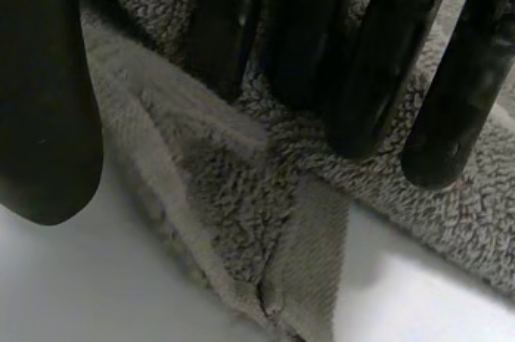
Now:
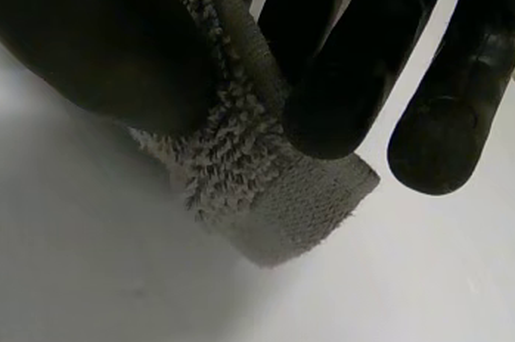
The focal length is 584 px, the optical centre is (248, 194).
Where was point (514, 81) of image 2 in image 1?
out of view
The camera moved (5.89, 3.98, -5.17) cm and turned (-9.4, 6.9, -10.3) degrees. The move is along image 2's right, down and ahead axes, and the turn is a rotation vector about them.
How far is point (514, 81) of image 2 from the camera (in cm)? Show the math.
In image 1: out of view, so can't triangulate
Depth by eye: about 60.6 cm
